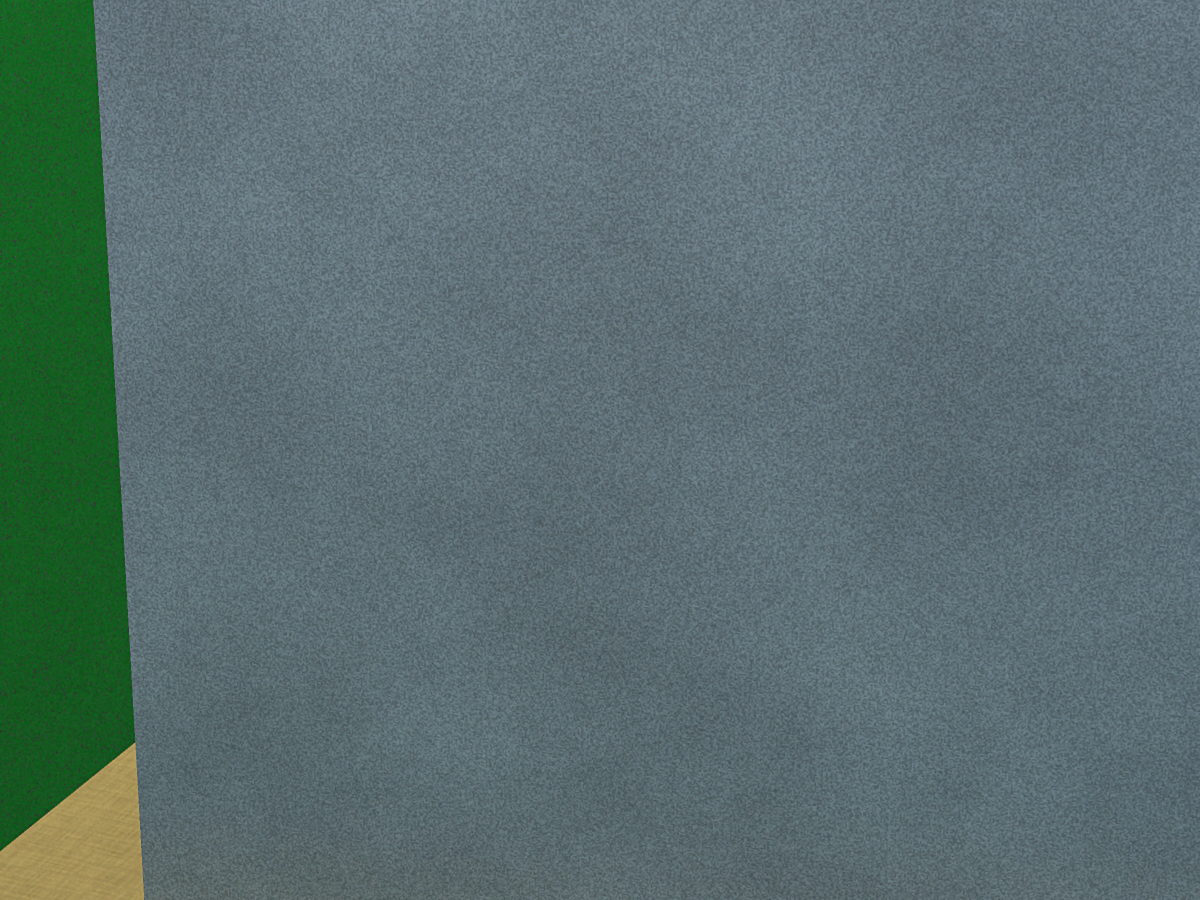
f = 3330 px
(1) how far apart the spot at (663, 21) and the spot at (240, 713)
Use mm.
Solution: 174 millimeters
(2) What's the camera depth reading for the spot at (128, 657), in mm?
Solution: 1684 millimeters
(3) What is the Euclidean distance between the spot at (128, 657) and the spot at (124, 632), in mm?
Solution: 15 millimeters
